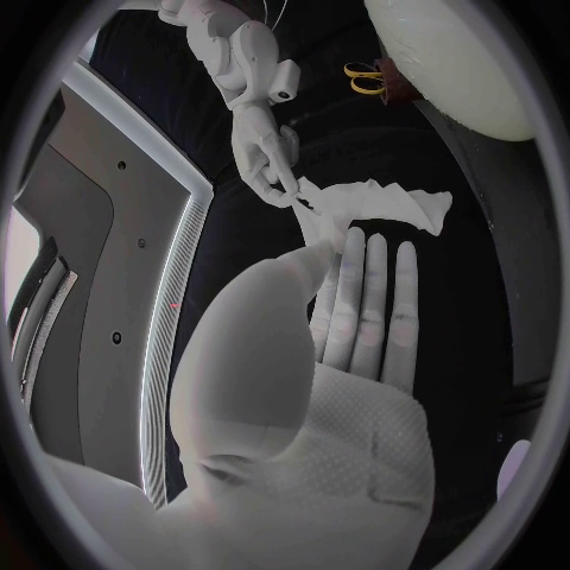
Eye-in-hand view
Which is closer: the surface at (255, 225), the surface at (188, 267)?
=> surface at (255, 225)
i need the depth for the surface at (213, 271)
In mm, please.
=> 1057
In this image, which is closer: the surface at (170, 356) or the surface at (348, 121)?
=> surface at (348, 121)
